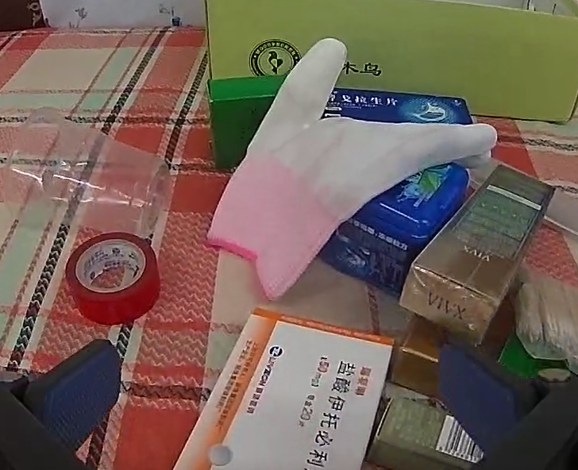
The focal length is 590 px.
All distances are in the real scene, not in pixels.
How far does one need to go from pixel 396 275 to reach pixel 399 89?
17.7 cm

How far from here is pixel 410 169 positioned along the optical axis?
10.63 inches

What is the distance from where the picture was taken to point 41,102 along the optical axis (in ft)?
1.370

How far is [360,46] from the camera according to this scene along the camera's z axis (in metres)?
0.385

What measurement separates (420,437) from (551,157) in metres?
0.259

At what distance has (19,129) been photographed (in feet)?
1.284

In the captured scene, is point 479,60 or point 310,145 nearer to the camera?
point 310,145

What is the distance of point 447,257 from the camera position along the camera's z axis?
0.239 m

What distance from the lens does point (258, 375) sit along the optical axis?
23.7 cm

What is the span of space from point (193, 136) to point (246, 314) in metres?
0.153

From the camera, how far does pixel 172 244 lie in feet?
1.049

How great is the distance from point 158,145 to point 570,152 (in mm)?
294

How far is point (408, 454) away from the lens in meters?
0.212

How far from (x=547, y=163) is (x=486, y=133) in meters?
0.134

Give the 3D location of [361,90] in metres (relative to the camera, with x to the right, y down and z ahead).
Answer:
(0.051, -0.100, 0.402)

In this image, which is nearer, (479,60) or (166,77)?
(479,60)

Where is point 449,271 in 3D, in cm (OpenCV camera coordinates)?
(6.4, 1.5, 22.9)

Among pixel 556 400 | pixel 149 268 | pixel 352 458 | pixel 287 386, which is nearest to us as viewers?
pixel 556 400

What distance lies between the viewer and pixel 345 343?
0.815 ft

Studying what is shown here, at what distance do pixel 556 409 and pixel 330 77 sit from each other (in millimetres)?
250

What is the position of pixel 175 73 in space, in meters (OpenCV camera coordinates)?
(-0.090, -0.127, 0.450)

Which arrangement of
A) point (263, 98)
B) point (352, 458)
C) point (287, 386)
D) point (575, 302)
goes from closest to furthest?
point (352, 458)
point (287, 386)
point (575, 302)
point (263, 98)

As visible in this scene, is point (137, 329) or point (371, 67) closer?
point (137, 329)
